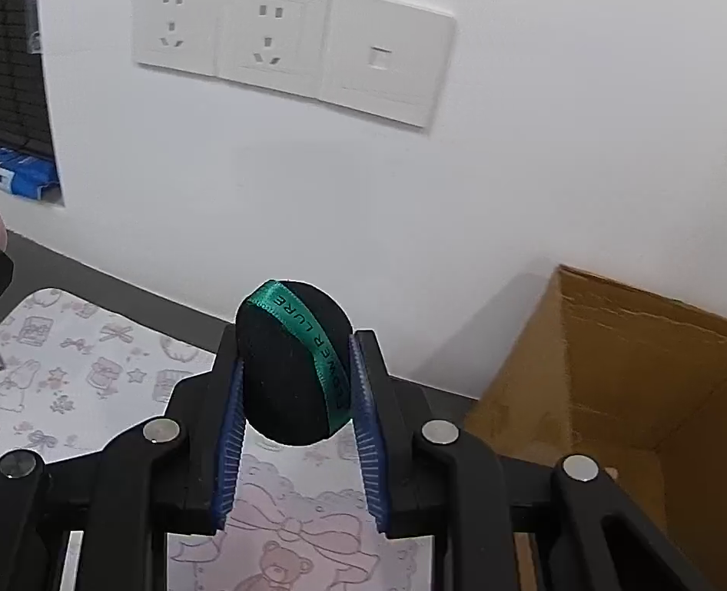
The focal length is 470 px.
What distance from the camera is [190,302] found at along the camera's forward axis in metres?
0.53

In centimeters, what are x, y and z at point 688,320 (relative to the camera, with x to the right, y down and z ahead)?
(30.0, 3.6, 36.2)

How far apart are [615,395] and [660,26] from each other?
0.35 meters

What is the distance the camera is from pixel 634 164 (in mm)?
313

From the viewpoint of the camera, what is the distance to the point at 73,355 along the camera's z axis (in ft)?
1.46

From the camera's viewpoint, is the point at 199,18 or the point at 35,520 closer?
the point at 35,520

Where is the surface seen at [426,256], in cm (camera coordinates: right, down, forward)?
(5.5, -3.3, 41.2)

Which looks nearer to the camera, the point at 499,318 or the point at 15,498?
the point at 15,498

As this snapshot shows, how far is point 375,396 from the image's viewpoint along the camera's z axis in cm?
9.4

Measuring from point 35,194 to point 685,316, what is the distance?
27.70 inches

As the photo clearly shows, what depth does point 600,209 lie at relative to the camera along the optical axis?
345 millimetres

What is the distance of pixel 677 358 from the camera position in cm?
39.0

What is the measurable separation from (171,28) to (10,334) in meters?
0.39

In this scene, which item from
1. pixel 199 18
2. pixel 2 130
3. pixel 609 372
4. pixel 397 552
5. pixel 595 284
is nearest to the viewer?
pixel 199 18

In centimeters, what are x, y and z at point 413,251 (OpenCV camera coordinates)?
(4.4, -3.8, 41.2)

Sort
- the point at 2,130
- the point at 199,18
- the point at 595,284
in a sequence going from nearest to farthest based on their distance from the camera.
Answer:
1. the point at 199,18
2. the point at 595,284
3. the point at 2,130

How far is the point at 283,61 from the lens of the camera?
0.32 metres

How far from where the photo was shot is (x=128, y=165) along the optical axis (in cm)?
41.7

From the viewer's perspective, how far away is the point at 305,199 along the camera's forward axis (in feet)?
1.31

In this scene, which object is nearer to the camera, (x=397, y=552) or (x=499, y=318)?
(x=397, y=552)

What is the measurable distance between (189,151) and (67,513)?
386 mm

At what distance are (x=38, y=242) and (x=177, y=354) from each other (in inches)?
11.12

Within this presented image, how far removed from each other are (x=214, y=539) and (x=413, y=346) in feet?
0.89
